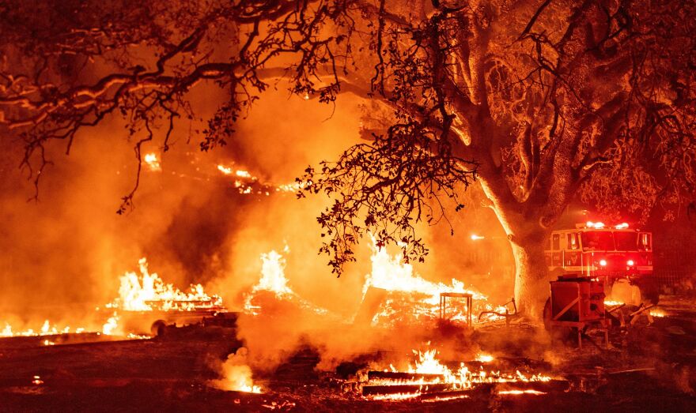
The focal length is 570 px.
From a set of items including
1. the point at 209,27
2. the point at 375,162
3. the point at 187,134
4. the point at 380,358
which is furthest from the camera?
the point at 187,134

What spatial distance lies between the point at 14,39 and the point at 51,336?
7588mm

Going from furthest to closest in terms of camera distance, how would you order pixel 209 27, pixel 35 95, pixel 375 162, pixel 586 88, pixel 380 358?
pixel 35 95
pixel 586 88
pixel 380 358
pixel 209 27
pixel 375 162

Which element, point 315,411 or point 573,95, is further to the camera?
point 573,95

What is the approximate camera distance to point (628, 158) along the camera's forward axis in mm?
14289

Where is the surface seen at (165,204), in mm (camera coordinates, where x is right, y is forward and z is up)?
(-7023, 21812, 61)

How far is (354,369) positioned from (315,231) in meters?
15.0

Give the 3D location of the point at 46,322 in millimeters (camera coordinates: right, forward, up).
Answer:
(-8001, 15016, -3083)

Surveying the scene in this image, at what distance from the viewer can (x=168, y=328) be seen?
13906 millimetres

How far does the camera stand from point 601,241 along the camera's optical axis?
18.2 metres

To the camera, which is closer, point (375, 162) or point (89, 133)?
point (375, 162)

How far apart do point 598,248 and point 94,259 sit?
16440mm

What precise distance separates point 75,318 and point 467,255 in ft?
53.4

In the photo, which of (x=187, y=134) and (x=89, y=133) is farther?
(x=187, y=134)

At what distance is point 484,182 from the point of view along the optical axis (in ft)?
45.4

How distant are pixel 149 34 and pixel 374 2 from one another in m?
8.29

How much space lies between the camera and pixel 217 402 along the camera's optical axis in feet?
25.4

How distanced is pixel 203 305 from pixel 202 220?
5.31 metres

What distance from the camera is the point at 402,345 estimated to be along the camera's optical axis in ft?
38.9

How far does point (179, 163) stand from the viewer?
904 inches

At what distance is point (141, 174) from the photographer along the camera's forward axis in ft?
69.4

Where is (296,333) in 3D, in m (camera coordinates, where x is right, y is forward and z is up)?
(-1.10, 12.06, -2.71)

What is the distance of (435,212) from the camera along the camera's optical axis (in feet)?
79.3
